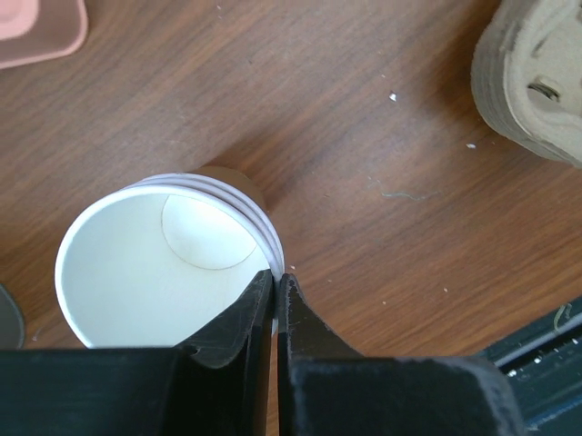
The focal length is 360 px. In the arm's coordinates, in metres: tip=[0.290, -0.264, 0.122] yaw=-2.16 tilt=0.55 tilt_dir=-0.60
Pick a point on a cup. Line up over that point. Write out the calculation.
Cup: at (158, 256)
Where the gripper would land: (282, 211)
Offset right in the picture ≈ -0.062 m
Offset up in the picture ≈ -0.006 m
Picture right, in the arm's axes = (cos(yaw), sin(yaw)) = (cos(-2.16), sin(-2.16)) = (-0.556, -0.831)
Picture up, in the arm's axes = (-sin(yaw), cos(yaw)) = (0.831, -0.556)
Move = offset right × picture right + offset up × picture up = -0.062 × (-0.556, -0.831) + (-0.006) × (0.831, -0.556) = (0.029, 0.055) m
New position = tip + move = (0.290, -0.264) + (0.029, 0.055) = (0.319, -0.209) m
Length of the move = √(0.029² + 0.055²) = 0.062 m
Already lined up (within 0.02 m)? 0.062 ≥ 0.02, so no
